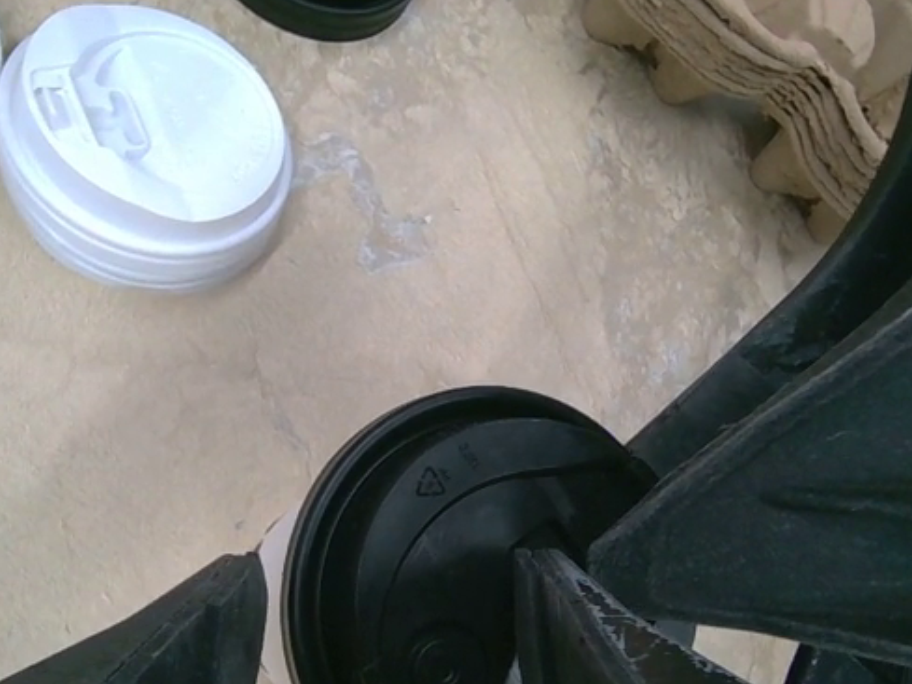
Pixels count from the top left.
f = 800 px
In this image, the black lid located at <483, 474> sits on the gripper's right.
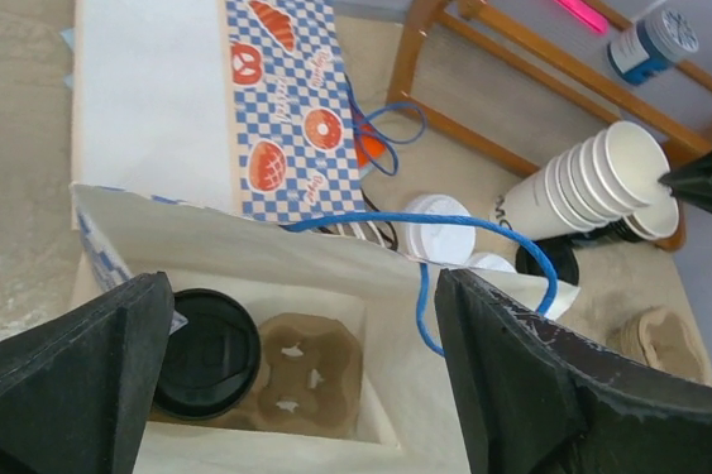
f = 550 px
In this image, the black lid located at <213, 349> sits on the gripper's left.
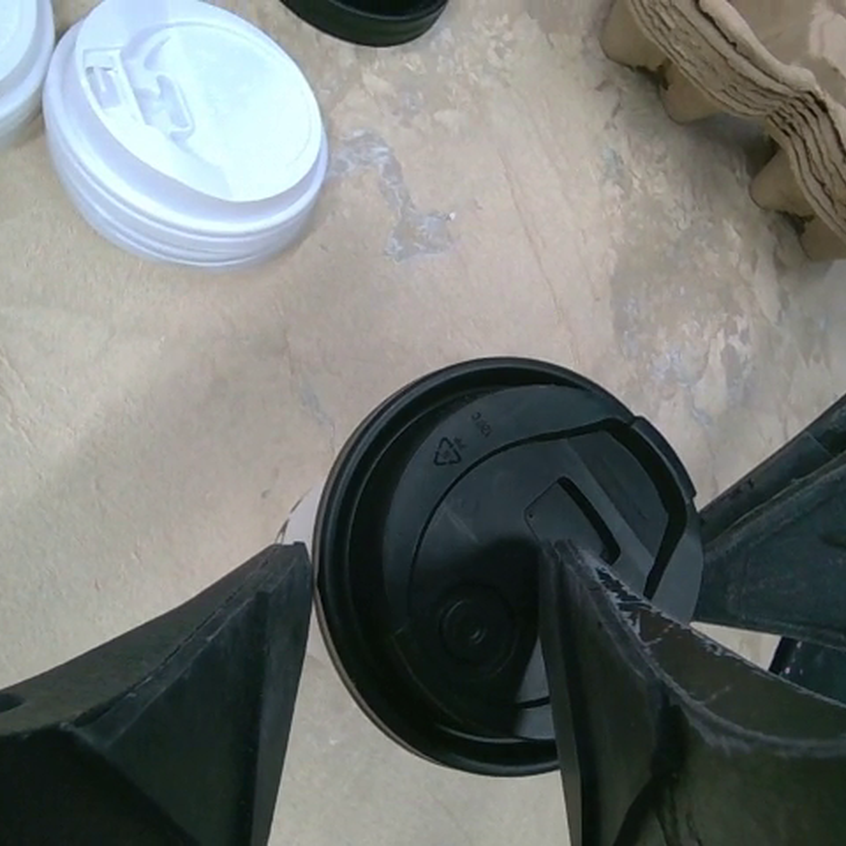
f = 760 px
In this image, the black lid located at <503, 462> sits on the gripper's right.
